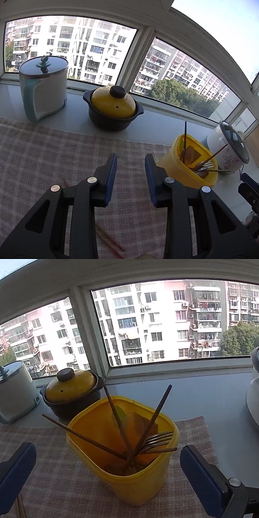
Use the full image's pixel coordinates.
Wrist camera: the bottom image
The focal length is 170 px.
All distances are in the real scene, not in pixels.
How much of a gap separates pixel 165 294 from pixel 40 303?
15.42 inches

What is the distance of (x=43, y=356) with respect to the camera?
0.608m

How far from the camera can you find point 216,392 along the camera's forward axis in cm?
46.4

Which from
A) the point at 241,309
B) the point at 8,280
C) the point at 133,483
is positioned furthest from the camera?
the point at 241,309

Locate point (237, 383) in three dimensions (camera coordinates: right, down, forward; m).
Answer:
(0.354, -0.019, 0.485)

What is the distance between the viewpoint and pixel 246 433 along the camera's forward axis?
327 mm

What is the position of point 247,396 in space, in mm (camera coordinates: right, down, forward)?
(299, 18, 362)

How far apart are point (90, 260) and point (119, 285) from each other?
11.7cm

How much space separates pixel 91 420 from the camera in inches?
10.70

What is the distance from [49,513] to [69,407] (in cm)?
25.7

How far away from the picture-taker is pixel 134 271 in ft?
1.250

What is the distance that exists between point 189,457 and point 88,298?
1.650ft

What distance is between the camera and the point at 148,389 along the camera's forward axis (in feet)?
1.740

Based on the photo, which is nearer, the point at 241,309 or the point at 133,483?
the point at 133,483

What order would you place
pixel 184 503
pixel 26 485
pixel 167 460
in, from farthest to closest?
pixel 26 485
pixel 184 503
pixel 167 460

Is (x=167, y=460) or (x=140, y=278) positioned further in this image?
(x=140, y=278)

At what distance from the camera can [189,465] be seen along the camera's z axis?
0.095 meters

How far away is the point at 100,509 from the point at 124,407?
185mm

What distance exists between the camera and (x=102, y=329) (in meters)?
0.543

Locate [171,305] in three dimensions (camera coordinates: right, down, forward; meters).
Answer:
(0.138, -0.255, 0.488)

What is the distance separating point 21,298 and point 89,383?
1.186ft

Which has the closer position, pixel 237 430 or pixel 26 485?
pixel 26 485

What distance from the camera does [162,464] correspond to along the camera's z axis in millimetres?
180
